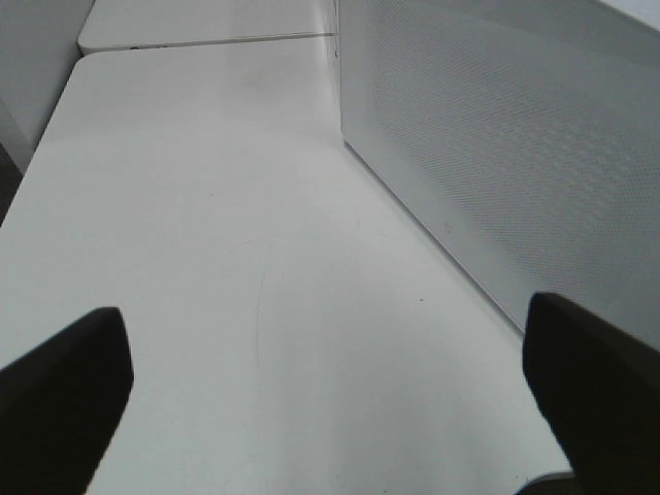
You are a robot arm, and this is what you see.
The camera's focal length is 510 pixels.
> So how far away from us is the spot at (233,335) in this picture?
41.2 cm
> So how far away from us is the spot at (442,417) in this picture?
36.5 cm
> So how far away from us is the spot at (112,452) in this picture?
35.7 cm
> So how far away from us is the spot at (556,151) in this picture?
29.0 cm
